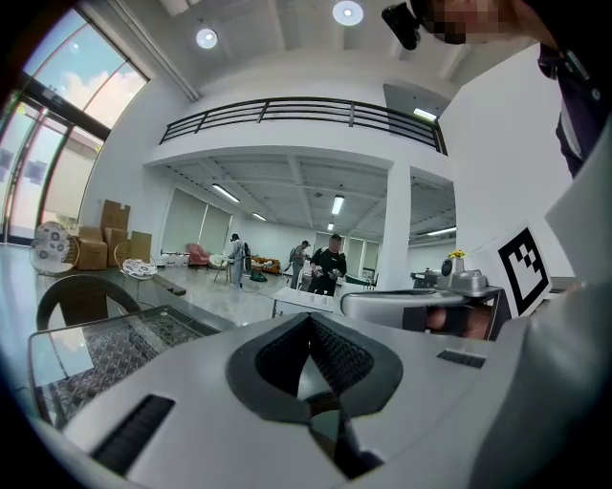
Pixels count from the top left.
Query: How far back from pixel <214, 302> is pixel <273, 259> along the optical axis?
Result: 237 cm
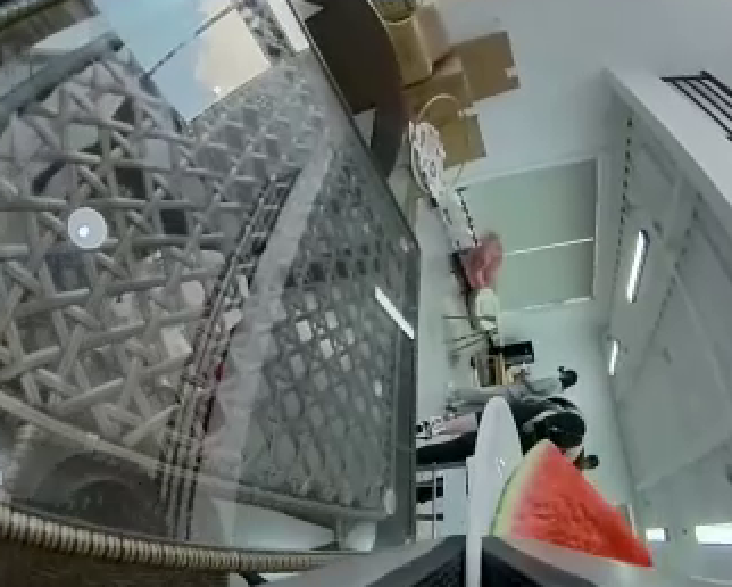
Query: How far back from pixel <526, 94> is pixel <503, 192> along the optical axis?
Result: 95 cm
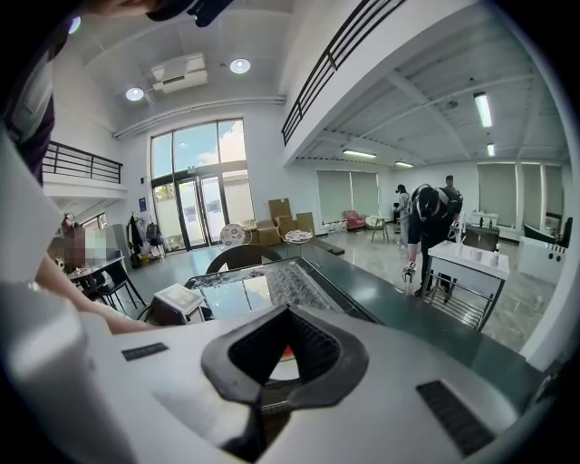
Query: How far back from pixel <202, 276> is pixel <347, 191> along the optical axis?
Result: 401 cm
